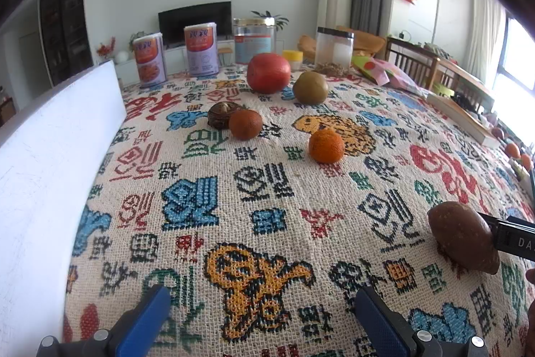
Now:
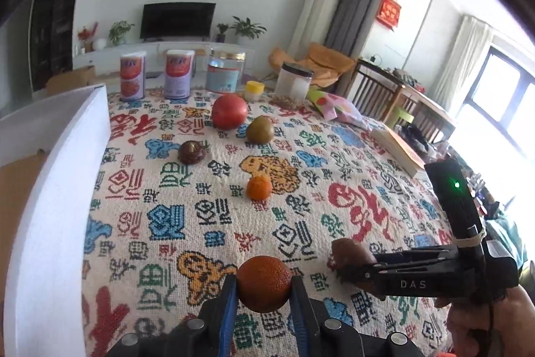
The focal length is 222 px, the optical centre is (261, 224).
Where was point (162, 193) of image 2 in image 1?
[185, 165]
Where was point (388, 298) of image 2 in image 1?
[503, 292]
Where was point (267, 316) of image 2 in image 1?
[367, 349]
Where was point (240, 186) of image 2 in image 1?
[298, 147]
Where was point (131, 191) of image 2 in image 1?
[143, 169]
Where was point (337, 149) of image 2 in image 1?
[402, 111]
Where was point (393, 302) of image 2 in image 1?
[508, 297]
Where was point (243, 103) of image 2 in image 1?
[284, 61]
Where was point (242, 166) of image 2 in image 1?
[296, 126]
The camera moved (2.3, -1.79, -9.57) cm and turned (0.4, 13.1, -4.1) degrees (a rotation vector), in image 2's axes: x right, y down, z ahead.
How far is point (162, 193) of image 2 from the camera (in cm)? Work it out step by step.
Match in image 1: (185, 165)
Lens distortion: too large to triangulate
Depth by eye ≈ 25.8 cm
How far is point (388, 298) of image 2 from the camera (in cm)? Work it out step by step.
Match in image 1: (503, 292)
Lens distortion: too large to triangulate
Depth by eye ≈ 23.9 cm
